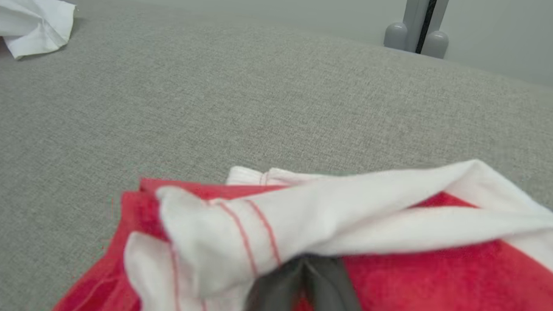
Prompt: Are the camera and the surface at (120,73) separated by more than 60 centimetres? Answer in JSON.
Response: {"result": false}

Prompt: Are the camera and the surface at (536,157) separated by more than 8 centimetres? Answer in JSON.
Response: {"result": true}

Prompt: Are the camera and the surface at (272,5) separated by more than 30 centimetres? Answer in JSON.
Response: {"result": true}

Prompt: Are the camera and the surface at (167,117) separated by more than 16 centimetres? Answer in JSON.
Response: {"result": true}

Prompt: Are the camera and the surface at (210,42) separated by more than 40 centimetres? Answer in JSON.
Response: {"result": false}

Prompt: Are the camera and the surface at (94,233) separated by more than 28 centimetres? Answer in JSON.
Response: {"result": false}

